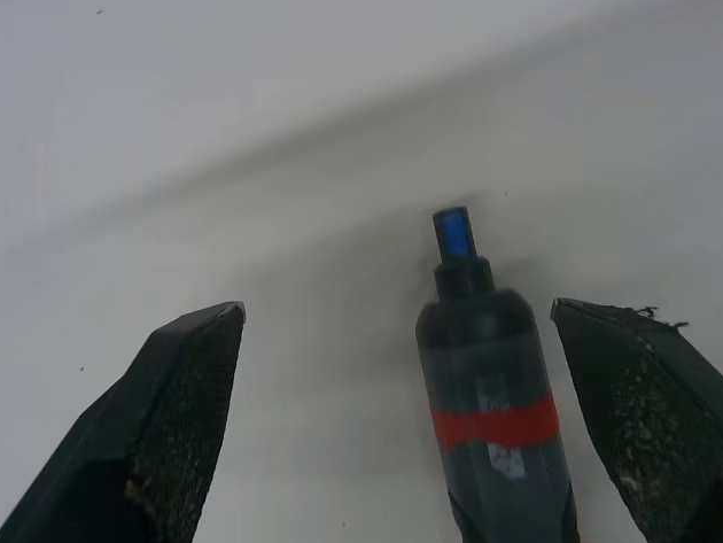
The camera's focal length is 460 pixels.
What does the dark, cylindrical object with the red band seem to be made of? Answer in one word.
Plastic
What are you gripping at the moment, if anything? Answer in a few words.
Nothing yet
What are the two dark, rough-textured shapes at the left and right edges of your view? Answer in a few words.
Your gripper's fingers
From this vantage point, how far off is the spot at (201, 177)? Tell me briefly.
Around 17.7 cm.
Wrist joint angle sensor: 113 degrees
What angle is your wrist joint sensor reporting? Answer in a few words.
113 degrees
